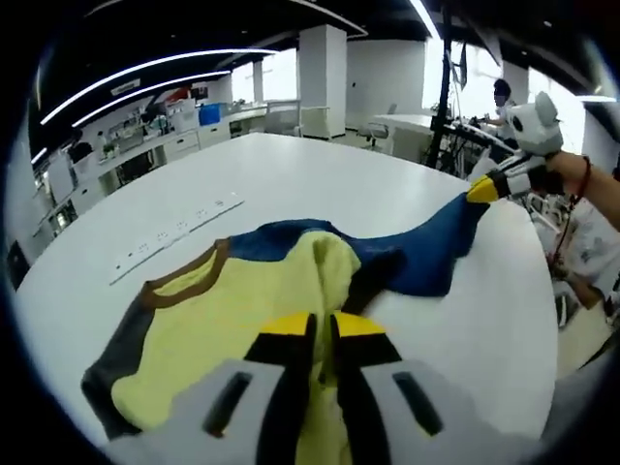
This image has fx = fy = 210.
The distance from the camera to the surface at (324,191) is 38.6 centimetres.
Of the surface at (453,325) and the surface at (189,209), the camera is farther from the surface at (189,209).
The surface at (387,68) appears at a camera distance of 333.8 centimetres.
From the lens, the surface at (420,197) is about 37.0 centimetres away.
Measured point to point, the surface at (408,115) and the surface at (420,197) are 283.1 centimetres apart.
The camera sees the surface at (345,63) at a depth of 332.7 centimetres.
